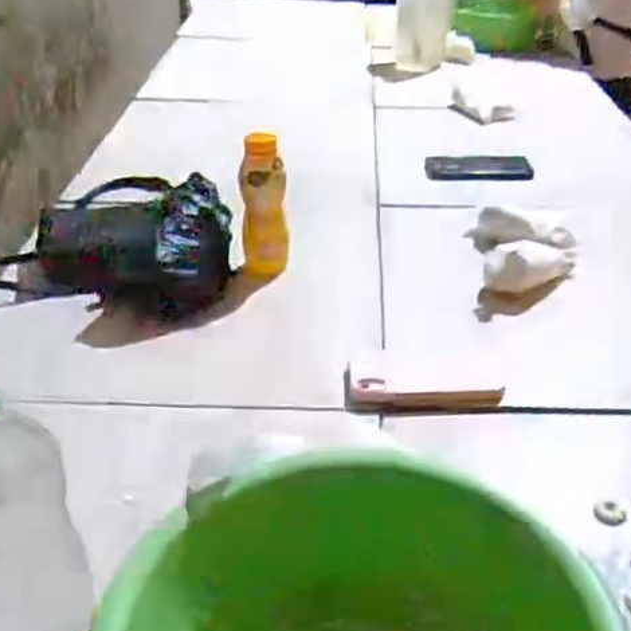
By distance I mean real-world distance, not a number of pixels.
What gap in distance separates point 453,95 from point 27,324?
1.009 meters

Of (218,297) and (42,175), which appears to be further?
(42,175)

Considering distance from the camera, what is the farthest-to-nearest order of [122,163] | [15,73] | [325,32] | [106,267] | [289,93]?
[325,32] → [15,73] → [289,93] → [122,163] → [106,267]

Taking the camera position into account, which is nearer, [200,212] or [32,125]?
[200,212]

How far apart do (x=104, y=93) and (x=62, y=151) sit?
1.208ft

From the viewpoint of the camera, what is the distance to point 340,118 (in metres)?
1.510

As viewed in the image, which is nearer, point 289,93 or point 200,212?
point 200,212

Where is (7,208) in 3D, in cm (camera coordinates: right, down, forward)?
(-70.3, -24.3, 180.0)

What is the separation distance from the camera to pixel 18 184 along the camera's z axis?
1.866 metres

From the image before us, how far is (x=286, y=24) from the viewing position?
2.123 meters

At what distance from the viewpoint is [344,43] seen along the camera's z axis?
1.966 metres

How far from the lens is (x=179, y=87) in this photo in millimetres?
1640

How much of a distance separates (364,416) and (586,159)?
33.47 inches

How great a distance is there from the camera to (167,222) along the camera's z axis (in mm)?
954

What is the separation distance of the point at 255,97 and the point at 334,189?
465 mm

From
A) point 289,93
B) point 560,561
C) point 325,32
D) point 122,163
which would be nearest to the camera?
point 560,561

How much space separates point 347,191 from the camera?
1.244 m

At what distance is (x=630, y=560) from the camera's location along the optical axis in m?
0.598

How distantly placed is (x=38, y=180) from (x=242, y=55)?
58.9 centimetres

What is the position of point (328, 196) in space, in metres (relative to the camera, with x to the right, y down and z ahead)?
(0.019, -0.183, 1.226)

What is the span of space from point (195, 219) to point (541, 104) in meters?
0.953

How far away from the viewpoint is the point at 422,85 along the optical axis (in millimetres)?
1731

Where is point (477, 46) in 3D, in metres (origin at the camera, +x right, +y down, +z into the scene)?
(0.377, -0.627, 1.867)
